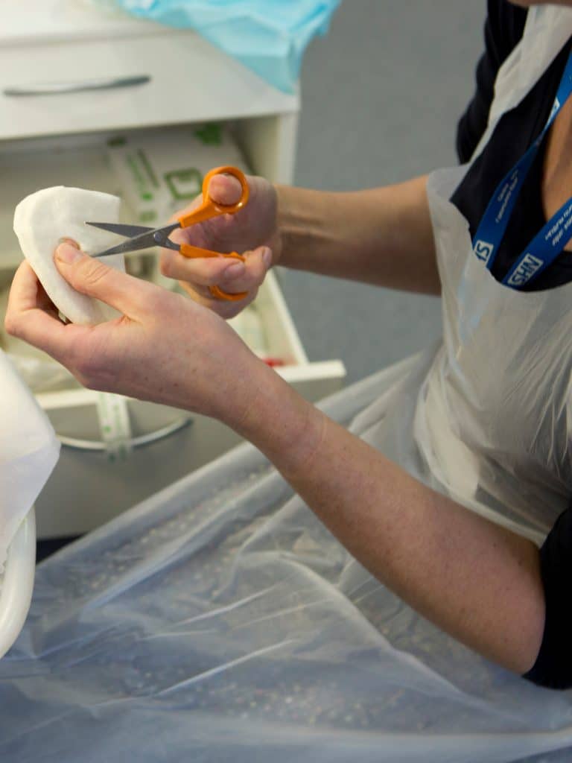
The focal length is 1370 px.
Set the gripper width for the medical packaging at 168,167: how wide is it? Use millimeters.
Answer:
90 mm
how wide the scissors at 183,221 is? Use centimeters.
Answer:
6 cm
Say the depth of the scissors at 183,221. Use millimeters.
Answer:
975 mm
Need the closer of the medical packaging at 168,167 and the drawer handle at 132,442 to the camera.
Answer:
the drawer handle
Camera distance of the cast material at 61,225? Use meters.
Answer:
0.90 m
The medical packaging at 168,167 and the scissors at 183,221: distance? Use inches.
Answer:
23 in
